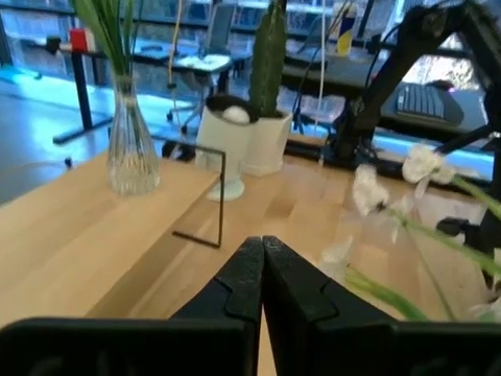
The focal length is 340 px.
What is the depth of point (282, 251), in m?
0.093
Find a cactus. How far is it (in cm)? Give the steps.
Location: (268, 51)
Edge pixels: (253, 56), (284, 59)
Span in the image = √((284 − 253)² + (59 − 56)²) = 31 px
Actual span ≈ 6.9 cm
Distance from the camera = focal length × actual span ÷ span in the image = 340 × 6.9 ÷ 31 = 75.7 cm
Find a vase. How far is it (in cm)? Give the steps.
Location: (132, 153)
Edge pixels: (133, 78), (133, 194)
Span in the image = 194 − 78 = 116 px
Actual span ≈ 14.4 cm
Distance from the camera = focal length × actual span ÷ span in the image = 340 × 14.4 ÷ 116 = 42.2 cm
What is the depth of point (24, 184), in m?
2.419
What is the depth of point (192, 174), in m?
0.495
